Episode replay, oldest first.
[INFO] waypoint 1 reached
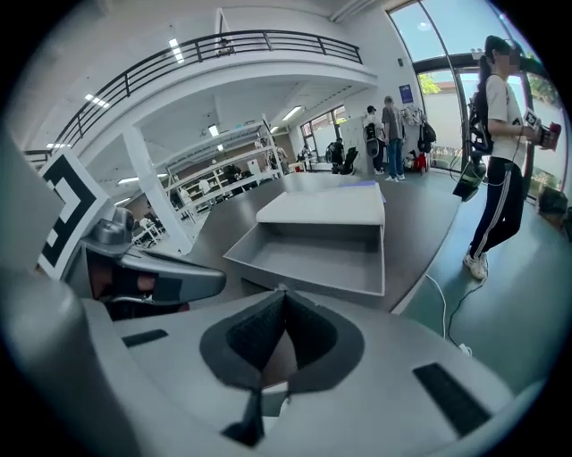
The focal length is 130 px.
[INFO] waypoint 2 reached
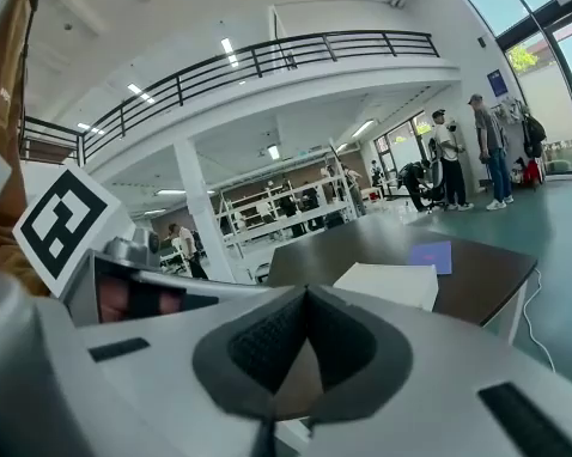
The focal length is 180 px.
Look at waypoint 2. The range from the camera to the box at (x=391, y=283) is 0.404m.
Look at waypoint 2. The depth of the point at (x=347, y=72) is 2.016m.
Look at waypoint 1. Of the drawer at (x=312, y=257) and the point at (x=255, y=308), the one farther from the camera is the drawer at (x=312, y=257).
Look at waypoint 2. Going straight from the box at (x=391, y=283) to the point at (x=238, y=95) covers 2.735m.
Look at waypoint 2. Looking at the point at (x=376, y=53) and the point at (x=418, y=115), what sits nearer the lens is the point at (x=376, y=53).
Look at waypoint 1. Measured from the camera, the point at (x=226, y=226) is 0.559m away.
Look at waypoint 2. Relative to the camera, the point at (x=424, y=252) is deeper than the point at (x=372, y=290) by 0.149m.
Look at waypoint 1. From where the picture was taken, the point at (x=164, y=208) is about 1.721m away.
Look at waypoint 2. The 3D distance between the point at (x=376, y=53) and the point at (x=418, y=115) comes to 2.752m.
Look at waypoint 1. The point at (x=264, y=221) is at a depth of 0.287m.
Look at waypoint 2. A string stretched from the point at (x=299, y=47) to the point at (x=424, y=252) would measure 3.535m.
